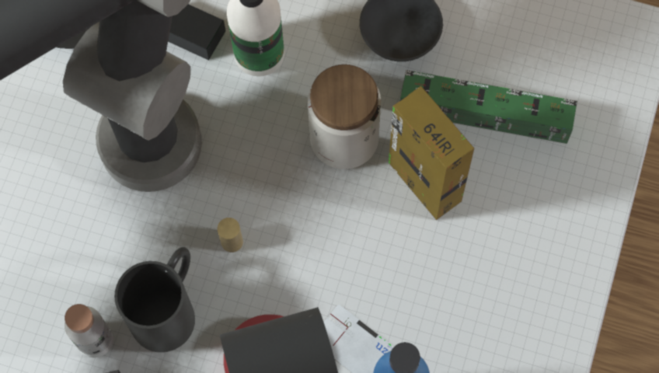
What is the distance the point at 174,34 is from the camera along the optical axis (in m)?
1.697

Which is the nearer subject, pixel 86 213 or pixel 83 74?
pixel 83 74

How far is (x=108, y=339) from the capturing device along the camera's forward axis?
1.573m

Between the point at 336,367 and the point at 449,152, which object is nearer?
the point at 336,367

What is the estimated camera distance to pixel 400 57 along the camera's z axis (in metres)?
1.704

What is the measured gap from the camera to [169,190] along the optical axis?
5.452ft

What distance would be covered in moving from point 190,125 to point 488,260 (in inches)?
15.36

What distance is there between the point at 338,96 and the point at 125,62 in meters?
0.255

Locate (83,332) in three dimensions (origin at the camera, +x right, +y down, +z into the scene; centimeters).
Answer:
(-26.9, 15.9, 150.6)

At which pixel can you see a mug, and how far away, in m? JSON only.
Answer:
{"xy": [156, 302], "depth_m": 1.610}

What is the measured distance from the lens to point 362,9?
5.598ft

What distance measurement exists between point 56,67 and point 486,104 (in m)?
0.536

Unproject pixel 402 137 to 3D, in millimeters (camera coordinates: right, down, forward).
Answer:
(82, -55, 1552)

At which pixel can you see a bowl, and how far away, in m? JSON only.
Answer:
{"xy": [401, 28], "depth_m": 1.728}

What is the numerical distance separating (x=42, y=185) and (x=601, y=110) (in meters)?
0.688

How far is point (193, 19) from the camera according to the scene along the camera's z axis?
1704mm

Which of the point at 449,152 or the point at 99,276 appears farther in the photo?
the point at 99,276

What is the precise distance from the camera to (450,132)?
1493mm

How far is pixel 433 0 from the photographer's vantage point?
1.709 metres
